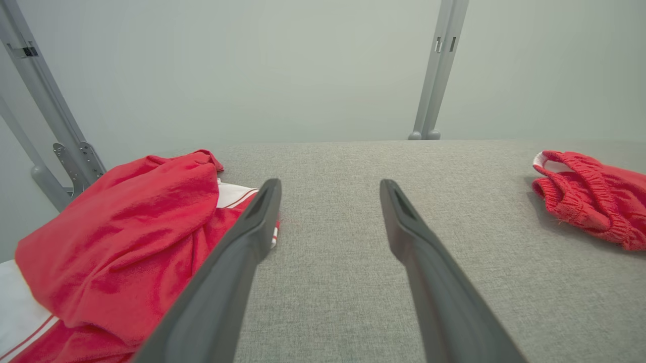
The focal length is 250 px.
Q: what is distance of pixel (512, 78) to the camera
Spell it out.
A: sixty-eight centimetres
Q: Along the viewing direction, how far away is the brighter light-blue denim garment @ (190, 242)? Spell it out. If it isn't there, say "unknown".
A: unknown
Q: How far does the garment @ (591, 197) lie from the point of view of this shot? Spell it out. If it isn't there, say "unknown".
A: twenty-three centimetres
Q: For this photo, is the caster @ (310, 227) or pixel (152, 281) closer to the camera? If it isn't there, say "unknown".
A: unknown
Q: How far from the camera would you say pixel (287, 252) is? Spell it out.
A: twenty-two centimetres
